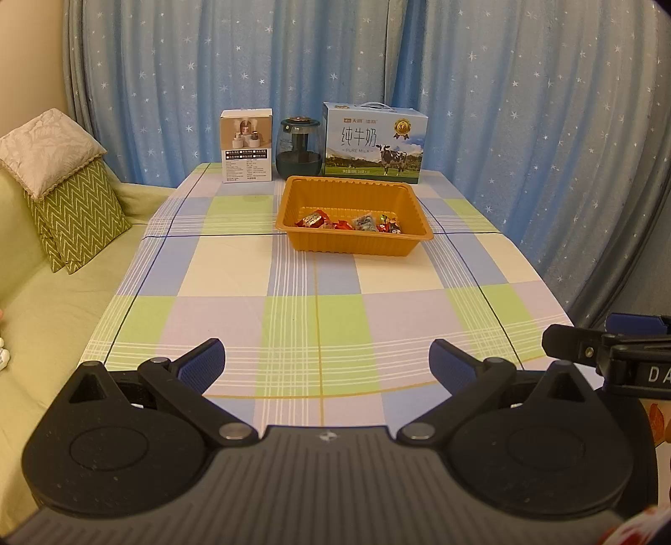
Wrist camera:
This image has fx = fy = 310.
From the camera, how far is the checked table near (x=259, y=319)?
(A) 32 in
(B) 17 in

(B)

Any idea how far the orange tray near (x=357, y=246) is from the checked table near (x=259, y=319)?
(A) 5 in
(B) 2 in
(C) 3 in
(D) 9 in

(D)

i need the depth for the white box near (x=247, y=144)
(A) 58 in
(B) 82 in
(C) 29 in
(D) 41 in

(C)

